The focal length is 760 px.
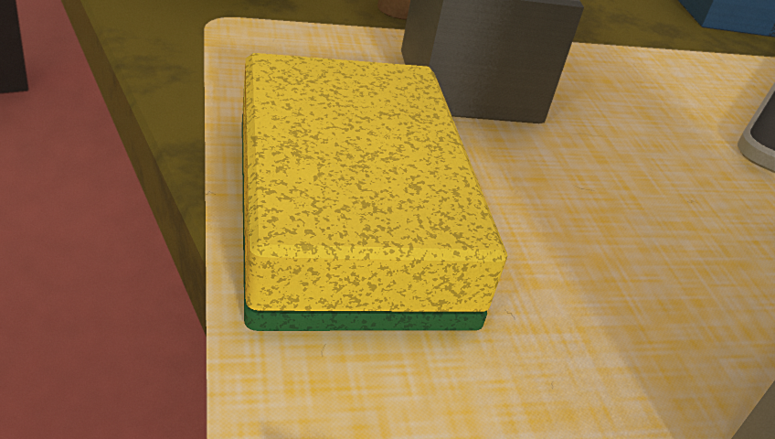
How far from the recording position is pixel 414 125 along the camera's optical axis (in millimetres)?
218

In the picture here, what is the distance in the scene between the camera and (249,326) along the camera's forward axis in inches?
7.17

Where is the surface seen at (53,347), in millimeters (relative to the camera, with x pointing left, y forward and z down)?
(549, 1250, 209)

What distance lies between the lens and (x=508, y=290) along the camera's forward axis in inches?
8.29

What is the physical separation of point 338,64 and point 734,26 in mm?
256

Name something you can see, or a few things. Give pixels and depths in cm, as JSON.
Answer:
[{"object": "sponge", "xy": [359, 201], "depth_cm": 18.6}]

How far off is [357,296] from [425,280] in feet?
0.054

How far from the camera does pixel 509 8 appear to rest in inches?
10.00

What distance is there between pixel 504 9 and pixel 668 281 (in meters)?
0.103

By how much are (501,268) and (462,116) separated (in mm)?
109

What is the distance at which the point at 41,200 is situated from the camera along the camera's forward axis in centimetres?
152.2

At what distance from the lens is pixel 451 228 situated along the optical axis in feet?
0.604

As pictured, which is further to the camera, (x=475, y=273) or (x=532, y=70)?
(x=532, y=70)

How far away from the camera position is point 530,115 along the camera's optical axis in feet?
0.926

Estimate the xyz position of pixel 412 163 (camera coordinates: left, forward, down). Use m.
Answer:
(-0.007, 0.203, -0.015)

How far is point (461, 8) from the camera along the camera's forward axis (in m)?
0.252

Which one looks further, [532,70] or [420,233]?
[532,70]

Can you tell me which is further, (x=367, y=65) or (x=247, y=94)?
(x=367, y=65)
